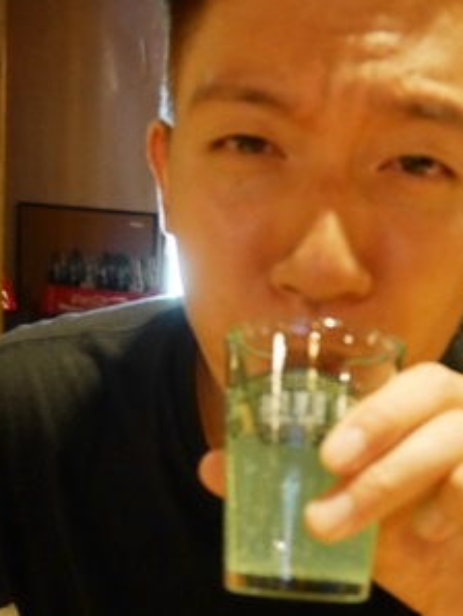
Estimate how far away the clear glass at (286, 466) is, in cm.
31.3
